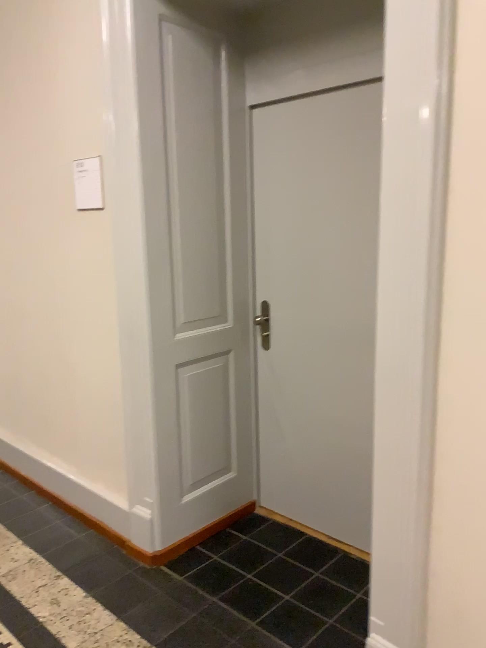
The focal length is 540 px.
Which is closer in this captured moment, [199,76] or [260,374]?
[199,76]

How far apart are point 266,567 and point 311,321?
107cm

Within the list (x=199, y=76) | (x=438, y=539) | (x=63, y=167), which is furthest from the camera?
(x=63, y=167)

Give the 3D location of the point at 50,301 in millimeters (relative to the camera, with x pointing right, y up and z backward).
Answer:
(-971, 79, -2725)

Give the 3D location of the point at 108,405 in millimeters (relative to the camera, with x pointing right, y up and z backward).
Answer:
(-610, -404, -2463)

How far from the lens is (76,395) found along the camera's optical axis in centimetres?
266

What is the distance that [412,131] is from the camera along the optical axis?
4.24 ft

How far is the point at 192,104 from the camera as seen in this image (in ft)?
7.38

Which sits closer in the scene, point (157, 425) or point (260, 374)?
point (157, 425)

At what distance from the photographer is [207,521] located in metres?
2.57

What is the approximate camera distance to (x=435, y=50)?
4.03 feet

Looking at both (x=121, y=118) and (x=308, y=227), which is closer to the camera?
(x=121, y=118)

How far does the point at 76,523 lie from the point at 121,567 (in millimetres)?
475

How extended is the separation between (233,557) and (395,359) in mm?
1431

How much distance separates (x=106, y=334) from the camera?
240cm

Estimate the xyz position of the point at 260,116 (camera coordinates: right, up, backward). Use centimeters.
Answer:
(9, 91, -243)

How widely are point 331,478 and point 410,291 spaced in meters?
1.37

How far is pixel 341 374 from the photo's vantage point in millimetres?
2346

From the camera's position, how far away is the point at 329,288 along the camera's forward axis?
2.33 m

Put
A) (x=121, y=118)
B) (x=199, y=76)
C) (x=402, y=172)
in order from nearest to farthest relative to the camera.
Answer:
(x=402, y=172) < (x=121, y=118) < (x=199, y=76)

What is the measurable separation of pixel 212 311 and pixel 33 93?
1.36m

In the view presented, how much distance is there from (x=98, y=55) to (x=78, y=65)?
0.51ft

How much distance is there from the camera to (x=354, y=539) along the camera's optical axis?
243 centimetres
